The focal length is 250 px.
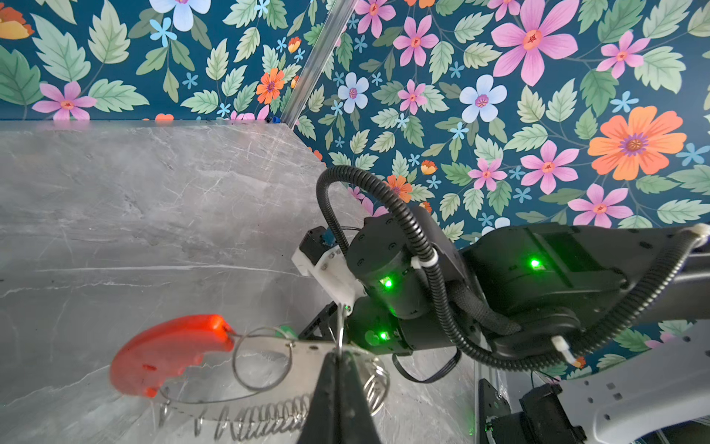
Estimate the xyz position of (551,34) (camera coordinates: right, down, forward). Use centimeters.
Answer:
(38.3, -32.6, 45.6)

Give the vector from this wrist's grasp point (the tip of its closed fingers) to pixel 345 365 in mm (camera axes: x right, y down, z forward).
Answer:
(1, -7, -14)

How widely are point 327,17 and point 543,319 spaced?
27.16 inches

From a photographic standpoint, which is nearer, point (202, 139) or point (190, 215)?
point (190, 215)

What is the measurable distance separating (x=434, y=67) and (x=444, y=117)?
0.102 meters

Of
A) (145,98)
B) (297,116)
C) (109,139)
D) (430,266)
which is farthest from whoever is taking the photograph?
(297,116)

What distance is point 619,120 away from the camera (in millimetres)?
460

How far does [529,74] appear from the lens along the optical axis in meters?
0.492

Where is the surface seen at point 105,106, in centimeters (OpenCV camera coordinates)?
(-35.6, -16.5, 37.1)

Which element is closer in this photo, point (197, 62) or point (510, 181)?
point (197, 62)

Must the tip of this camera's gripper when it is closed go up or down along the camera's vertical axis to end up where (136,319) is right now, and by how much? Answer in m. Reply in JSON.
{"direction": "down", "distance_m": 0.037}

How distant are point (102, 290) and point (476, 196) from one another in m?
0.681

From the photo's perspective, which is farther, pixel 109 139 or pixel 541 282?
pixel 109 139

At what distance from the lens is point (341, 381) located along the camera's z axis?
7.4cm

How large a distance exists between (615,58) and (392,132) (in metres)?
0.407

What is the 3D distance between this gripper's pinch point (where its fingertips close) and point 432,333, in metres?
0.120

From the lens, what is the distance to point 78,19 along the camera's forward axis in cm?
29.4

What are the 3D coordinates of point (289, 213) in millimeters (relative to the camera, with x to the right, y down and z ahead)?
(-103, -19, 478)

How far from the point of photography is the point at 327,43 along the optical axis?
61.6 cm

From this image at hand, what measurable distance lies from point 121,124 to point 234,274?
0.917 ft

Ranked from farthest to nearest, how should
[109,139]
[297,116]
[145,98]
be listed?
[297,116], [145,98], [109,139]

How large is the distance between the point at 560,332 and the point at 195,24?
1.841 ft

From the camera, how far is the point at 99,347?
0.709 ft

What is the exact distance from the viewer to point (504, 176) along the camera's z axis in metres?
0.569

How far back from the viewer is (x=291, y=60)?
0.595 meters

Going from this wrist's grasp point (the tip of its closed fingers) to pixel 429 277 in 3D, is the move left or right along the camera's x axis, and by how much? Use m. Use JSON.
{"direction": "right", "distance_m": 0.054}

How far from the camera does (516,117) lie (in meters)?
0.525
